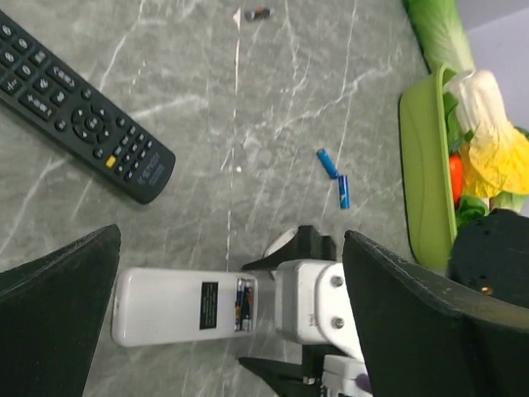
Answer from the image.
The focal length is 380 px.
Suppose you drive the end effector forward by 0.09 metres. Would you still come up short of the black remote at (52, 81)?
Yes.
